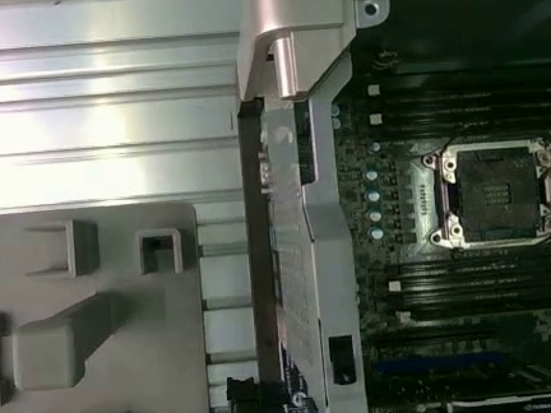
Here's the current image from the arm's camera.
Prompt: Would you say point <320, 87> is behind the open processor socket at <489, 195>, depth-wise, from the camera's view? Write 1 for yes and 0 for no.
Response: 0

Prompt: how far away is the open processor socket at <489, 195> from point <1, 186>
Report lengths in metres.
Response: 0.355

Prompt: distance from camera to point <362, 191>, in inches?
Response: 14.5

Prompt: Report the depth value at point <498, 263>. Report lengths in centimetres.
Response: 37.5

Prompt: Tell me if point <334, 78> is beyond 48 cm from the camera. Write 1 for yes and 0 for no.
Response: 0

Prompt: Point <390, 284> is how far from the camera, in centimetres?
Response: 34.9

